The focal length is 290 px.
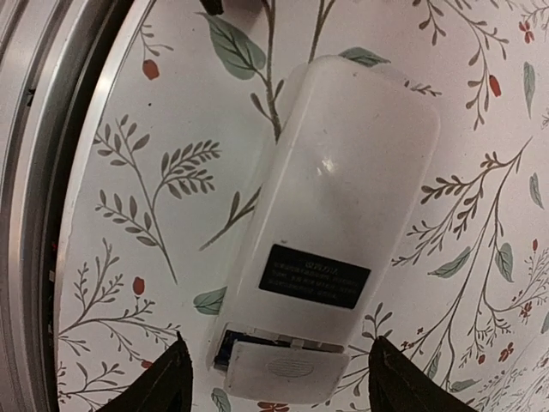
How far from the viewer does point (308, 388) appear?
108 millimetres

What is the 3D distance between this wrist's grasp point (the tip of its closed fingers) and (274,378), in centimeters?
2.2

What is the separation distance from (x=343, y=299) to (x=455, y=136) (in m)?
0.086

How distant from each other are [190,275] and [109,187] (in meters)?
0.048

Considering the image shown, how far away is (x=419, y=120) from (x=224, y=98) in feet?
0.229

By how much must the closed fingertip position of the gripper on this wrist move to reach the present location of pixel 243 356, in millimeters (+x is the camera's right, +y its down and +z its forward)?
(-14, 6, 9)

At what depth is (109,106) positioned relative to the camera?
0.318 feet

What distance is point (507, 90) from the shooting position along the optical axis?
11.0 centimetres

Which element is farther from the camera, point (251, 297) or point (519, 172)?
point (519, 172)

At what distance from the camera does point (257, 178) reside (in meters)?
0.108

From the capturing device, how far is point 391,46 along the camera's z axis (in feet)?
0.334

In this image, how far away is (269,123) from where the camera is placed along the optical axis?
0.342 ft

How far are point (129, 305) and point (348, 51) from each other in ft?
0.459

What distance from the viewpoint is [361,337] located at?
12.7 centimetres

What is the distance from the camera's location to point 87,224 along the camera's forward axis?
105 millimetres

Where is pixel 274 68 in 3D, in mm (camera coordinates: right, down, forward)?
(-1, -50, 100)

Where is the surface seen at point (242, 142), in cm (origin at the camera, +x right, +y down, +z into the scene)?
(-1.2, -2.2, 10.5)

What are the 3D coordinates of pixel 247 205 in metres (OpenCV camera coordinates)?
(-0.011, 0.001, 0.109)

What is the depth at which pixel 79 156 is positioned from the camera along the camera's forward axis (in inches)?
3.94

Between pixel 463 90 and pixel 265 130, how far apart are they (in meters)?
0.093

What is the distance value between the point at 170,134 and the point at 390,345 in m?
0.106

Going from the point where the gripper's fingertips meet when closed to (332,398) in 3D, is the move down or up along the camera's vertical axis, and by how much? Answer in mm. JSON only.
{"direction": "down", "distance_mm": 54}

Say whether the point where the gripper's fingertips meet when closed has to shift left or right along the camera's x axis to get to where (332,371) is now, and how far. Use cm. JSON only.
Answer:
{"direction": "right", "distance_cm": 2.2}

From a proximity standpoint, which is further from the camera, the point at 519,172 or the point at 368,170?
the point at 519,172
